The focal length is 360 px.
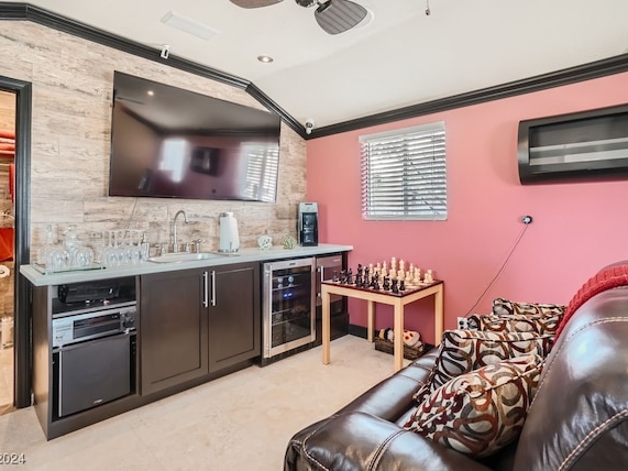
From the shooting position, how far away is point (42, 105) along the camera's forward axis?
2.49 metres

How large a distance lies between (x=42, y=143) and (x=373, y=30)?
249cm

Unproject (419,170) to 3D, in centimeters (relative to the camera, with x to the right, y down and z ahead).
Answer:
(101, -63, 342)

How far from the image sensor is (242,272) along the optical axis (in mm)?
2993

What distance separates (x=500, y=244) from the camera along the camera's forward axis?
9.60 feet

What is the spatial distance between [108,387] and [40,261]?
1.00 meters

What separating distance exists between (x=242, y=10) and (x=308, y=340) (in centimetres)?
286

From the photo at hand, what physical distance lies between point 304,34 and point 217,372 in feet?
9.00

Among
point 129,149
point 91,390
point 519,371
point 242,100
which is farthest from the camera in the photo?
point 242,100

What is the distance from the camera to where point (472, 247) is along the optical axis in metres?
3.09

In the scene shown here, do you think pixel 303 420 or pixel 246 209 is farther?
pixel 246 209

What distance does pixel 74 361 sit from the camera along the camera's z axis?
2.16 meters

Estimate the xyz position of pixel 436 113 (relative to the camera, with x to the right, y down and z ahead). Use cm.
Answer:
(112, -112, 327)

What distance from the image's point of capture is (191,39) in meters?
2.81

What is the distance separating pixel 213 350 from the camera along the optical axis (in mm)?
2818

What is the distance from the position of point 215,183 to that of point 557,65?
2.87 m

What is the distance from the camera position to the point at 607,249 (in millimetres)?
2458

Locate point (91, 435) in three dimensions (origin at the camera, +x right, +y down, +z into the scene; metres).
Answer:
(-1.34, 1.21, 2.15)

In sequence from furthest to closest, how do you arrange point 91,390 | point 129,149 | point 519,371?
point 129,149 > point 91,390 > point 519,371

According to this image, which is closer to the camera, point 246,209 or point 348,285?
point 348,285

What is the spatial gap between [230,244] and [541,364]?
8.89 ft

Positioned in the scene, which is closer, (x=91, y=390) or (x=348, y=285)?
(x=91, y=390)

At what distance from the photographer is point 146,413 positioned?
7.88ft
